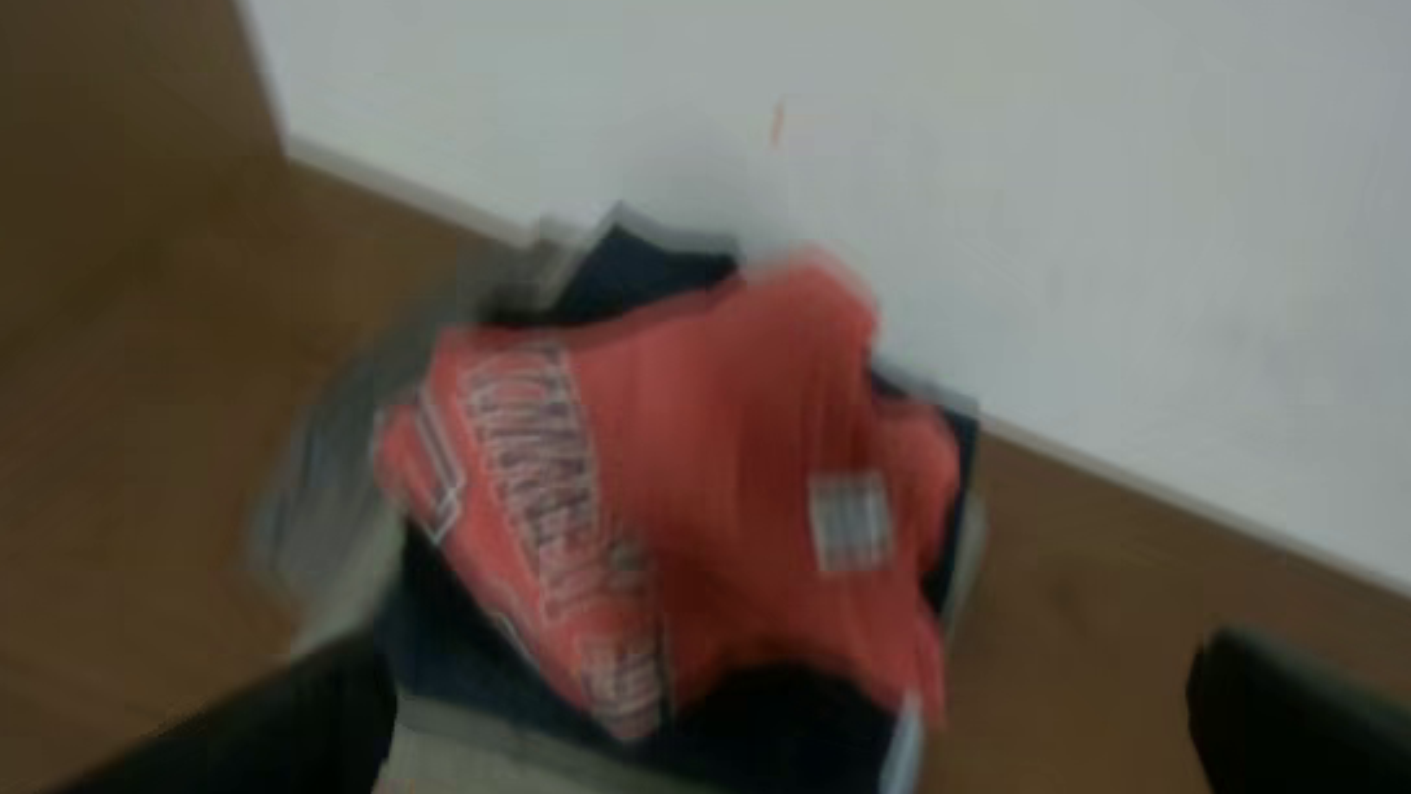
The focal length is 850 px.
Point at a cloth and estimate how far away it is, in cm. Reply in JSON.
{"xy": [660, 473], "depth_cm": 36.0}
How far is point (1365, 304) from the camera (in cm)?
42.8
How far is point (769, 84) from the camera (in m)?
0.45
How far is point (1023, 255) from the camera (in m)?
0.48
